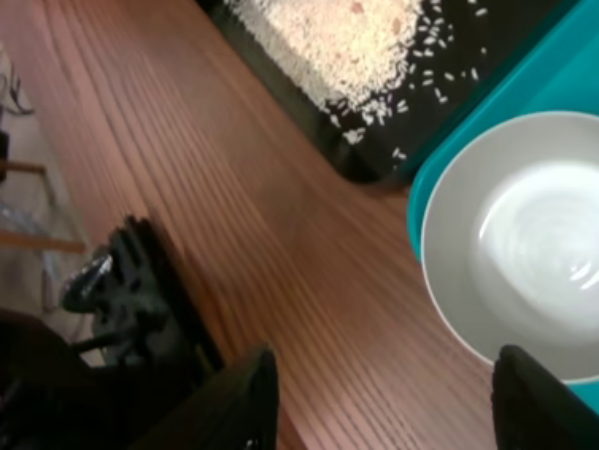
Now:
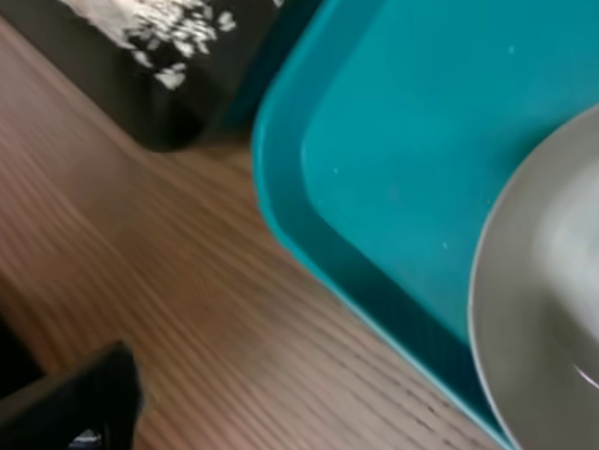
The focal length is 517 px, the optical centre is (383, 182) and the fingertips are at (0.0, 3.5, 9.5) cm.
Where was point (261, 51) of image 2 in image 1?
[435, 131]
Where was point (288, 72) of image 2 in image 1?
[445, 147]
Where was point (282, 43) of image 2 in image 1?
[447, 128]
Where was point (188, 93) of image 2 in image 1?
[363, 149]
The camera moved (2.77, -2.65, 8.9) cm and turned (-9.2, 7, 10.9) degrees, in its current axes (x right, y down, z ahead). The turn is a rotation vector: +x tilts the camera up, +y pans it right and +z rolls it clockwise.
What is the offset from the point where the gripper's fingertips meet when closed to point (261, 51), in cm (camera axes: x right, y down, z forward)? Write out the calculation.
Same point in image 1: (435, 131)
Lens distortion: small
Corrected for the turn = (435, 131) rotated by (9.2, -7, -10.9) degrees = (354, 43)
Parallax in x = 354 - 261 = 93 px
Pixels from centre = 354 - 383 = -29 px
Depth = (focal length * move right - pixels from centre * move ahead) / parallax = (517 * 2.77 - (-29) * 8.9) / 93 = (1432.09 - (-258.1)) / 93 = 1690.19 / 93 = 18.2 cm
Right of the camera = (x - centre x) * depth / focal length = (261 - 383) * 18.2 / 517 = -4.3 cm
Down from the camera = (y - centre y) * depth / focal length = (51 - 182) * 18.2 / 517 = -4.6 cm
Offset = (right, down, depth) - fingertips = (-4.3, -4.6, 18.2) - (0.0, 3.5, 9.5) = (-4.3, -8.1, 8.7) cm
Between the fingers? no
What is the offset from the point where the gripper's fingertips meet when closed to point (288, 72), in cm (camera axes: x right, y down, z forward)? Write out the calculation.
Same point in image 1: (445, 147)
Lens distortion: small
Corrected for the turn = (445, 147) rotated by (9.2, -7, -10.9) degrees = (367, 57)
Parallax in x = 367 - 288 = 79 px
Pixels from centre = 367 - 383 = -16 px
Depth = (focal length * move right - pixels from centre * move ahead) / parallax = (517 * 2.77 - (-16) * 8.9) / 79 = (1432.09 - (-142.4)) / 79 = 1574.49 / 79 = 19.9 cm
Right of the camera = (x - centre x) * depth / focal length = (288 - 383) * 19.9 / 517 = -3.7 cm
Down from the camera = (y - centre y) * depth / focal length = (72 - 182) * 19.9 / 517 = -4.2 cm
Offset = (right, down, depth) - fingertips = (-3.7, -4.2, 19.9) - (0.0, 3.5, 9.5) = (-3.7, -7.7, 10.4) cm
Between the fingers? no
